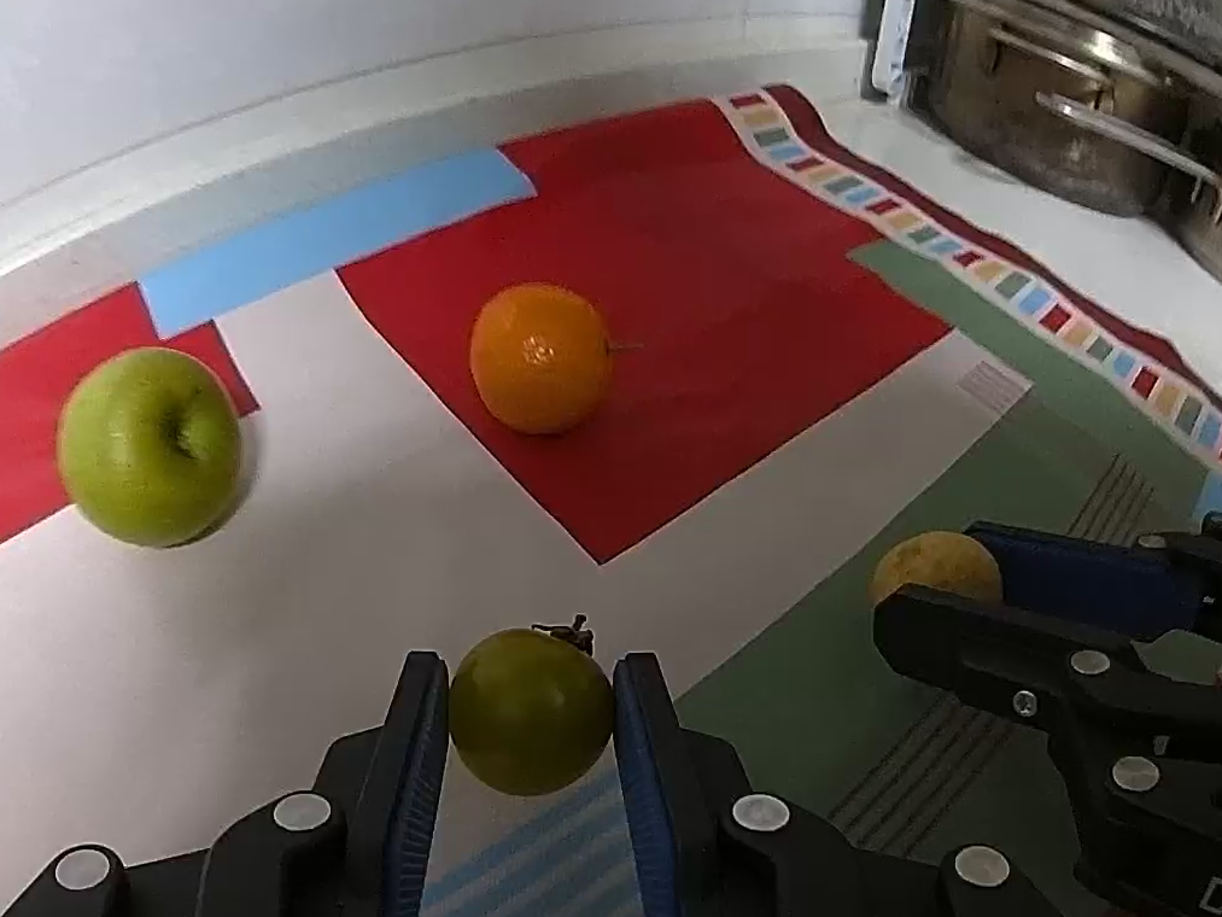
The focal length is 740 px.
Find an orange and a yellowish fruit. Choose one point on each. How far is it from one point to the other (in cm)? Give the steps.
Orange: pixel (541, 349), depth ≈ 18.5 cm
Yellowish fruit: pixel (943, 561), depth ≈ 13.7 cm
Offset across the image ≈ 9.7 cm
Depth offset = 18.5 - 13.7 = 4.8 cm
Distance = √(offset across the image² + depth offset²) = √(9.7² + 4.8²) = 10.8 cm
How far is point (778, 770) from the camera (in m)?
0.140
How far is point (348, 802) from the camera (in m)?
0.083
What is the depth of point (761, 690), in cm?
15.3
